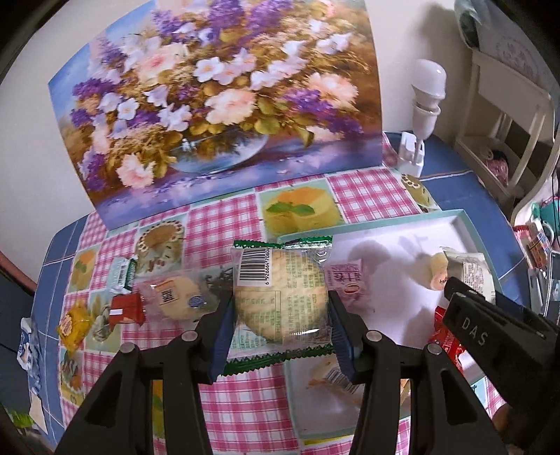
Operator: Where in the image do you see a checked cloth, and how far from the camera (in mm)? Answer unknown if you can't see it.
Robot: (224,224), 321 mm
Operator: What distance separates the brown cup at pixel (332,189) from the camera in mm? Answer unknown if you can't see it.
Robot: unknown
